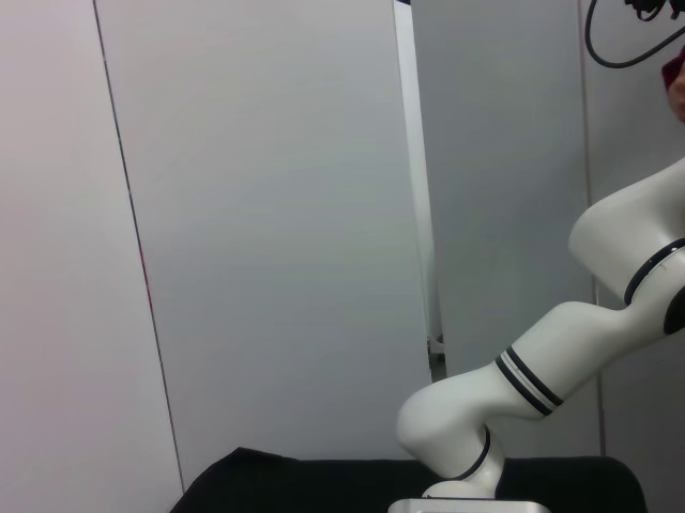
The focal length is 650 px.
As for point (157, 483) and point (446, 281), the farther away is point (446, 281).
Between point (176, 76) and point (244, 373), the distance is 42.6 centimetres.
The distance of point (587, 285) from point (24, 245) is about 107.0 centimetres.
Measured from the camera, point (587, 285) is 135.6 centimetres away.
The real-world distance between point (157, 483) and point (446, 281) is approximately 82.2 centimetres.
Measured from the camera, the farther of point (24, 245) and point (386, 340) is point (386, 340).
